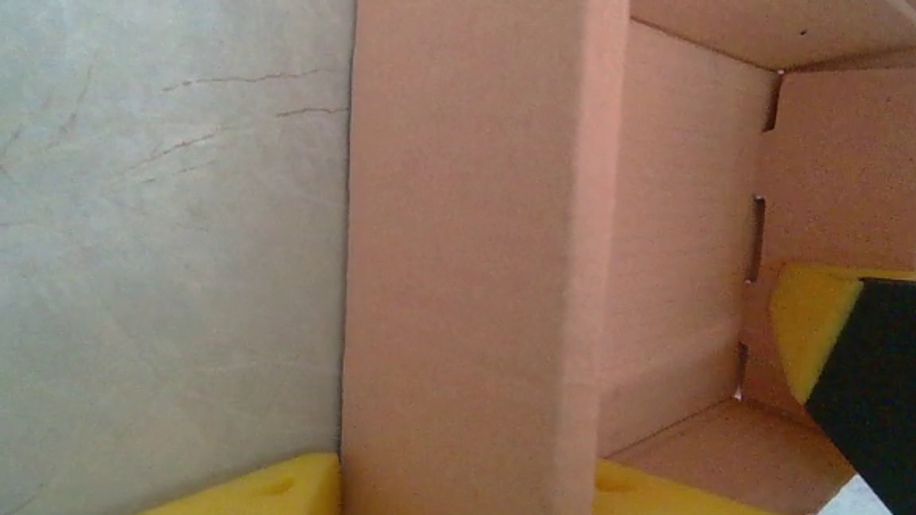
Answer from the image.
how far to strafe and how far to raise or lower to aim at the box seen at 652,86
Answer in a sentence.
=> Depth aside, aligning with the box seen at 652,86 needs a move of 1.8 inches right and 1.7 inches up.
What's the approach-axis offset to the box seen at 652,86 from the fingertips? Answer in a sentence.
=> Moving straight along its axis, the tool tip reaches the level of the box seen at 652,86 after 2.8 inches.
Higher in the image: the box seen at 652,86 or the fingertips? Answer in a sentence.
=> In the image, the box seen at 652,86 appears higher than the fingertips.
